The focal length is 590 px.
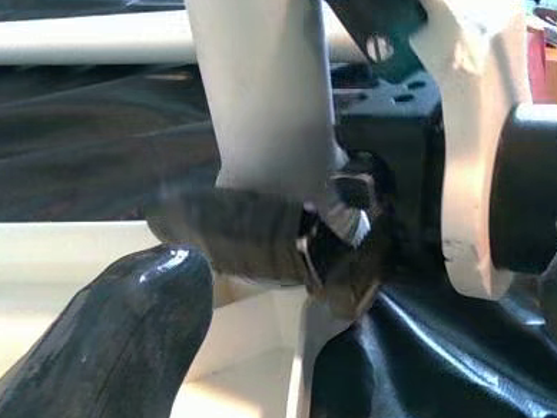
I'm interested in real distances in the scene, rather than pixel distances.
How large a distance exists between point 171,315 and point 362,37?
0.097m

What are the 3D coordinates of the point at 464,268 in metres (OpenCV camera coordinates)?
(0.052, 0.016, 0.156)

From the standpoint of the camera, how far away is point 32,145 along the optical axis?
35.1cm

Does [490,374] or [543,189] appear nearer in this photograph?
[543,189]

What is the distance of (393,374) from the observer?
0.199 meters

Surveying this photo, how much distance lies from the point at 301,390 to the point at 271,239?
0.052m

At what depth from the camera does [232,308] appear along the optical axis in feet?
0.645

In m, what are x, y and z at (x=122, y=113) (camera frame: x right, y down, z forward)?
(-0.095, -0.059, 0.369)

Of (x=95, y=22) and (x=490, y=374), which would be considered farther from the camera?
(x=95, y=22)

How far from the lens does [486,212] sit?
0.480 feet

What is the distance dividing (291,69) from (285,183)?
0.124ft

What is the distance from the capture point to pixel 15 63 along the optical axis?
435 mm

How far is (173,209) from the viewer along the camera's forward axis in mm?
181

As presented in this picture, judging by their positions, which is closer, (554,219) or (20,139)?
(554,219)

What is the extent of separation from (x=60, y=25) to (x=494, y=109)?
1.196ft

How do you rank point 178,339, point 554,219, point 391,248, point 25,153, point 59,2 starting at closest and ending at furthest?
point 178,339
point 554,219
point 391,248
point 25,153
point 59,2

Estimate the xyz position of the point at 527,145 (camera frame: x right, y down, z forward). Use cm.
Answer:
(6.4, -1.6, 14.2)

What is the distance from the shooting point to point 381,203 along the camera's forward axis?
0.543 feet

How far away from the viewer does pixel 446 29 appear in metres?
0.132

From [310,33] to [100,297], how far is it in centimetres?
11.4

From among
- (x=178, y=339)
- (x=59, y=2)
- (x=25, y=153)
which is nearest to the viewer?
(x=178, y=339)

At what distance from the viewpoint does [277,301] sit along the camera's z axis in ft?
0.651
